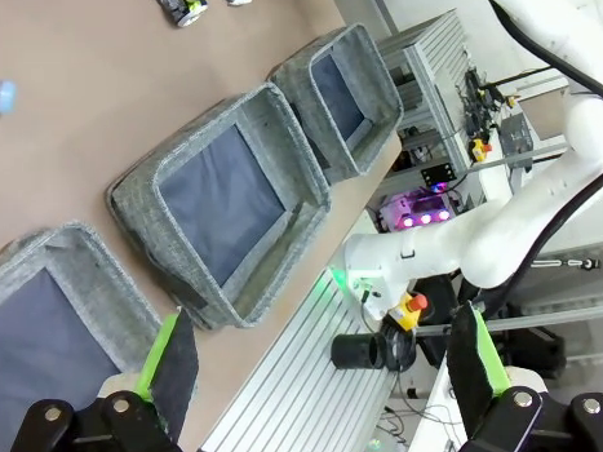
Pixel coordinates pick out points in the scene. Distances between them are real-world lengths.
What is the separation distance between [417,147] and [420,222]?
566 millimetres

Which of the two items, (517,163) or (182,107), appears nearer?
(182,107)

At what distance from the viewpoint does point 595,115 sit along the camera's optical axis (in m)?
0.62

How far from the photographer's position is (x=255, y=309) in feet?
1.83

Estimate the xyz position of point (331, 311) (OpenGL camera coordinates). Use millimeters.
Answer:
(66, -191, -1029)

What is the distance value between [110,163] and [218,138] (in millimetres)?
177

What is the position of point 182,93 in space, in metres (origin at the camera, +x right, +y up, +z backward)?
(-0.163, 0.180, -0.608)

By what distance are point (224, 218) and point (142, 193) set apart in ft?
0.59

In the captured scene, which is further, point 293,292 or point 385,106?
point 385,106

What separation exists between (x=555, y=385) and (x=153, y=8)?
3.27m

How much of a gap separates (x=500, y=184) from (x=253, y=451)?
197.1cm

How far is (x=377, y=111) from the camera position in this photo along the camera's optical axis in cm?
98.6

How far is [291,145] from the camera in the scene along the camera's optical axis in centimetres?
69.2

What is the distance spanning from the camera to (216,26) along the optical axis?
678 millimetres

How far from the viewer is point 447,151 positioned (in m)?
2.03

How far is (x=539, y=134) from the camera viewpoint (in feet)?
8.76

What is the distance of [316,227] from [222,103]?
0.22 m

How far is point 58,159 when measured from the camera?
45.6 cm

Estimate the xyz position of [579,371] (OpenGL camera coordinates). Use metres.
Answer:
(1.926, -1.034, -2.757)

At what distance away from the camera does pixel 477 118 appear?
221.7 cm

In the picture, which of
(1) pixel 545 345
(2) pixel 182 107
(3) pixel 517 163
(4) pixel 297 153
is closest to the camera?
(2) pixel 182 107

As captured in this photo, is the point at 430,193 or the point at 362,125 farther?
the point at 430,193

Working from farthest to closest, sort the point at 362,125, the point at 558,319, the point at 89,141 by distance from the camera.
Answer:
the point at 558,319 → the point at 362,125 → the point at 89,141
